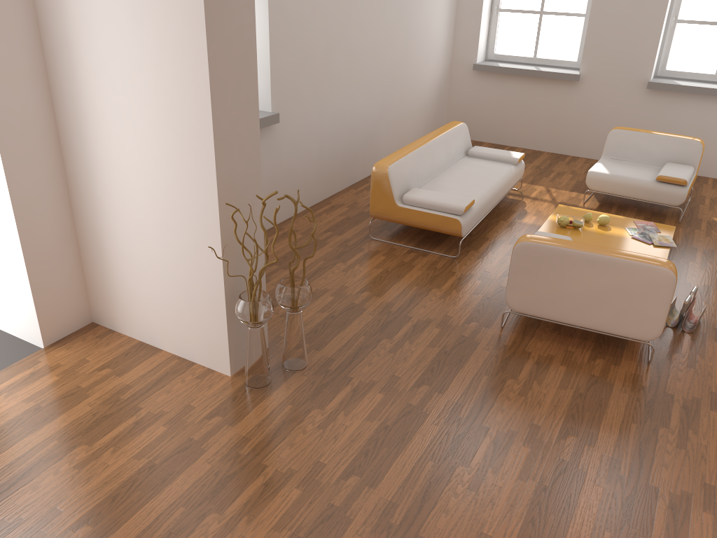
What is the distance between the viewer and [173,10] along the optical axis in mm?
2729

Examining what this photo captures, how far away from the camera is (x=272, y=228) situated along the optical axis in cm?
544

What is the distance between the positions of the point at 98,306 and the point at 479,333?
2403 mm

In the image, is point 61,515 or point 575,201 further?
point 575,201

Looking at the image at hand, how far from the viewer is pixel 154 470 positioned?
111 inches

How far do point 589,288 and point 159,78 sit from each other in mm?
2609

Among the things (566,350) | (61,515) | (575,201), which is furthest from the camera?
(575,201)

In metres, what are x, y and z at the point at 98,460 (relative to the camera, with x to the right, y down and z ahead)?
(-1.20, 0.89, 2.87)

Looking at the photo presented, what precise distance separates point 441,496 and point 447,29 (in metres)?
6.57

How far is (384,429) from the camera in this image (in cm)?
313

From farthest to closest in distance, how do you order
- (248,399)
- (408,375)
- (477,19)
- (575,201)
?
(477,19), (575,201), (408,375), (248,399)

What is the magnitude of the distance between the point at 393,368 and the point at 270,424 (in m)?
0.82

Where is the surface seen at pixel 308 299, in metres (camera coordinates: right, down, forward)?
(-0.27, 0.16, 3.35)

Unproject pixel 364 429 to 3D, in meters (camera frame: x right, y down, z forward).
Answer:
(0.03, 0.80, 3.12)

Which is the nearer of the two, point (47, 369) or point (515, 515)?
point (515, 515)

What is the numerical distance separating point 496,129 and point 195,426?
6389 millimetres

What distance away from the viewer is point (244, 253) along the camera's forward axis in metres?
3.08

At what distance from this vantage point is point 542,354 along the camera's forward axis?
3.79 metres

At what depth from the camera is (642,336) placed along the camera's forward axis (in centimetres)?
362

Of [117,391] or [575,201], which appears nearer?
[117,391]

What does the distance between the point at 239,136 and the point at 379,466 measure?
1.72 m

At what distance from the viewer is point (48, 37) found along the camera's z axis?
318 centimetres

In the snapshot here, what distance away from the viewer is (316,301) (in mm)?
4289
